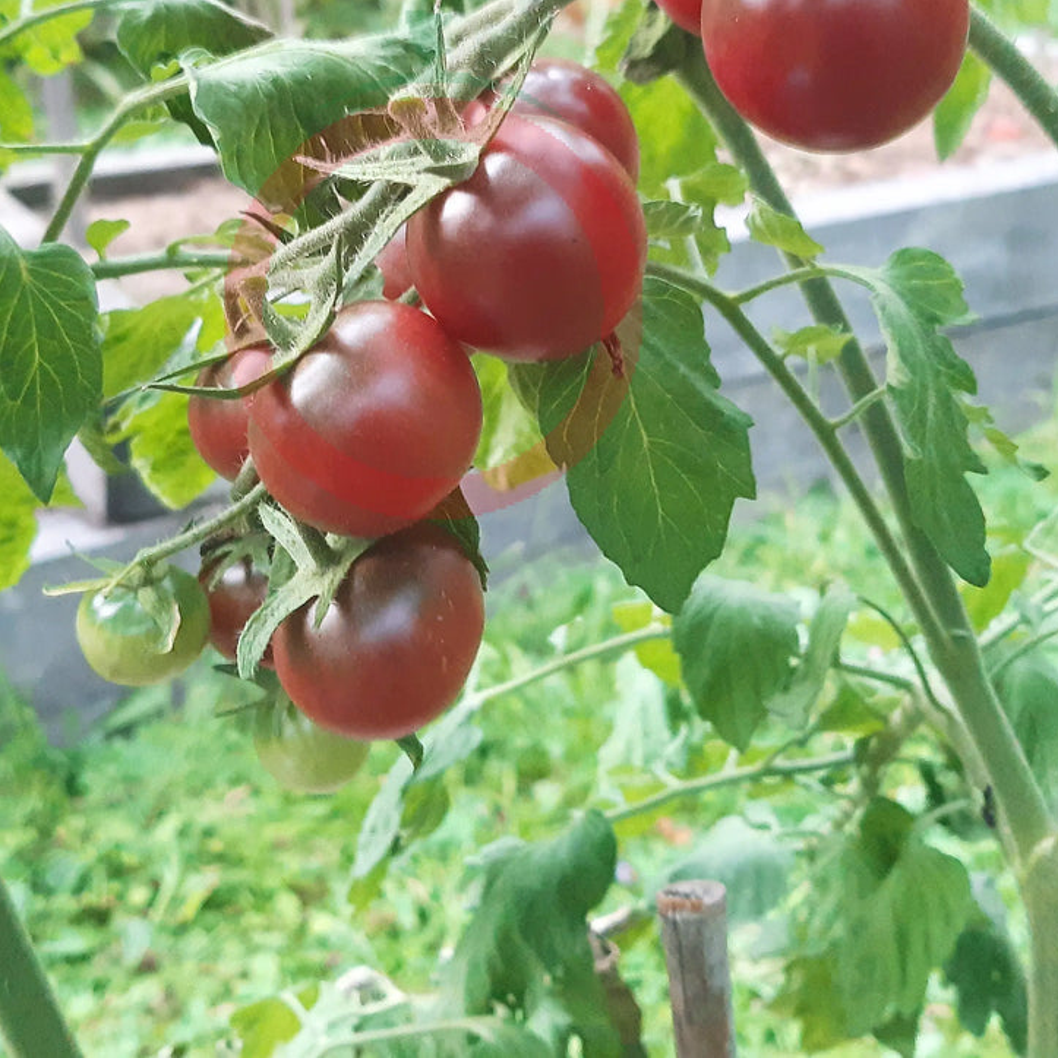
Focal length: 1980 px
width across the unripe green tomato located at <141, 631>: 18 millimetres.
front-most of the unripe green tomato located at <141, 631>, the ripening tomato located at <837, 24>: The ripening tomato.
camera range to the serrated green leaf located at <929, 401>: 273 millimetres.
